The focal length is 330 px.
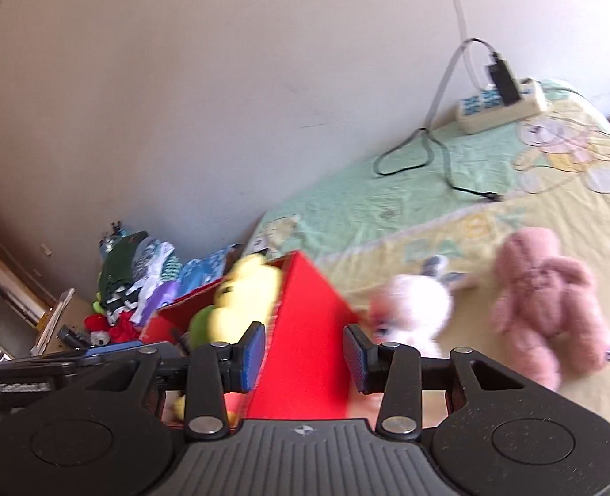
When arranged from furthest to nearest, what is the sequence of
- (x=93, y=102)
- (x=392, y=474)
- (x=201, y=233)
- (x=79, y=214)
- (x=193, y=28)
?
(x=79, y=214) → (x=201, y=233) → (x=93, y=102) → (x=193, y=28) → (x=392, y=474)

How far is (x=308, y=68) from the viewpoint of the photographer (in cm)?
58.4

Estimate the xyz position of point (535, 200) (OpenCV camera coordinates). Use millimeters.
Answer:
(277, -57, 324)

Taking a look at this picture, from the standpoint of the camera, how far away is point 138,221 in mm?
1063

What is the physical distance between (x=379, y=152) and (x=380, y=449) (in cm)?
68.8

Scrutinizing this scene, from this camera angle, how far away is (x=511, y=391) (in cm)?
6.0

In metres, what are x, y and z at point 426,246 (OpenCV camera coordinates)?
(0.155, -0.001, 0.402)

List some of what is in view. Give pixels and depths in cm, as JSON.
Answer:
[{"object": "bedsheet", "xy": [393, 209], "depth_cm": 50.9}, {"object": "pink bear", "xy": [543, 298], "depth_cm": 20.7}, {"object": "power strip", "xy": [499, 105], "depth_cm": 44.5}, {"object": "pink-and-white rabbit", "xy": [410, 315], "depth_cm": 27.0}, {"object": "box wall", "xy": [304, 315], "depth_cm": 30.6}]

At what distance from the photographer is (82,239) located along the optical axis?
1272 mm

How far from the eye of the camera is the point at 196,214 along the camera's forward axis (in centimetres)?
96.1

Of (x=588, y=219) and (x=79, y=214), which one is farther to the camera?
(x=79, y=214)

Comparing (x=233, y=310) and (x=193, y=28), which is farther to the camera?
(x=193, y=28)

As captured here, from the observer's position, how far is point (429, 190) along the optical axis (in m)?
0.48

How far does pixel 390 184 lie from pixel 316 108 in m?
0.23

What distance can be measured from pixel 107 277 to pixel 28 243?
137.6cm

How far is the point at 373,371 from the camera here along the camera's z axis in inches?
3.87

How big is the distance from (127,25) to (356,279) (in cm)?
76.9

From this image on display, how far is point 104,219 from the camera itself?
1.11 m
